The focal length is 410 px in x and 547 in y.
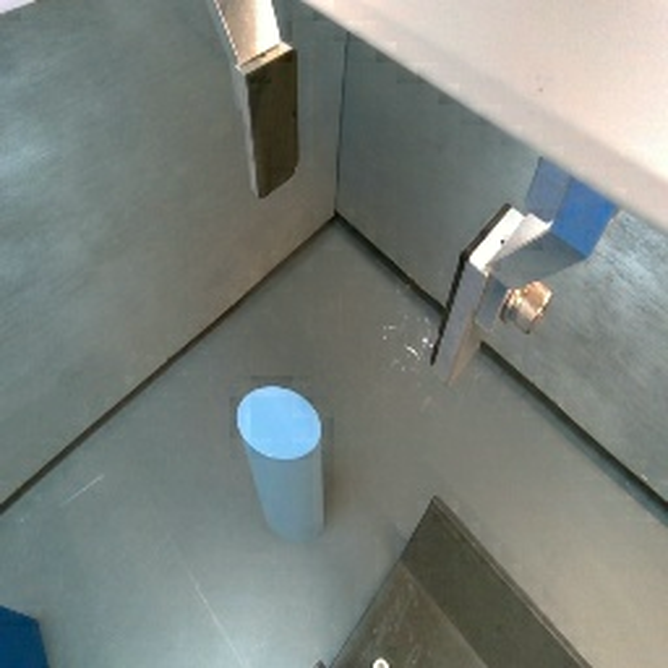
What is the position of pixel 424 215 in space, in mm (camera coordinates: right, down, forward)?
(87, -81, 364)

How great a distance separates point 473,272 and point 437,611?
201mm

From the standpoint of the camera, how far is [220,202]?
0.348m

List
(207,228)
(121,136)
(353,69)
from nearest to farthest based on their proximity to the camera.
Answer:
1. (121,136)
2. (207,228)
3. (353,69)

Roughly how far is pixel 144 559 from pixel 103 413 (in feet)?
0.306

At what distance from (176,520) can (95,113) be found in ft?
0.750

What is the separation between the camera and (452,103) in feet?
1.142

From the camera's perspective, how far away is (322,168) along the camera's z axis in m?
0.400

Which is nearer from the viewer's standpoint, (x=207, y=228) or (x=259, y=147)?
(x=259, y=147)

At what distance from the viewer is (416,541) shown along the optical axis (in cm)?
25.4

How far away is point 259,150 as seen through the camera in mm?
121

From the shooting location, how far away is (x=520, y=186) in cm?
32.2

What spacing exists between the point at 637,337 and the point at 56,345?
411 millimetres

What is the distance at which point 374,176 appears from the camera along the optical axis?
15.33 inches

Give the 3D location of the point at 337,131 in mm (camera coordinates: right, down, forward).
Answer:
(12, -153, 406)

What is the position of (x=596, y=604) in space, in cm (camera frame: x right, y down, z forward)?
(16.9, 12.6, 25.4)

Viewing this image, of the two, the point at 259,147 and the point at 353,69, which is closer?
the point at 259,147

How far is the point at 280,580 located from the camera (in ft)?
0.859

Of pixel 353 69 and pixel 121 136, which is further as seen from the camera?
pixel 353 69

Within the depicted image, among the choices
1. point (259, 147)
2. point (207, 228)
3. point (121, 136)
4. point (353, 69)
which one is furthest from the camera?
point (353, 69)

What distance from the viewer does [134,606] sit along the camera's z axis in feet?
0.836

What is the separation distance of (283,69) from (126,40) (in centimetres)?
26.0

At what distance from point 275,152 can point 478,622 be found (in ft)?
0.737
